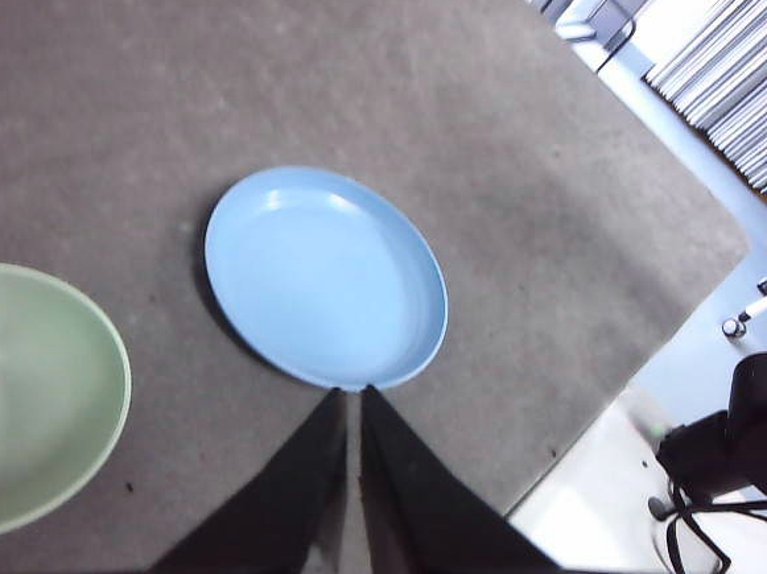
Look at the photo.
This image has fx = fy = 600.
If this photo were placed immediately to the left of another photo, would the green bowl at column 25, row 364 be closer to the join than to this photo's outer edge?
no
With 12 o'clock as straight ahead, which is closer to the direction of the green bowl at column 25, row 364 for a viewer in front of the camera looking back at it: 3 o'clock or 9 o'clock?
3 o'clock
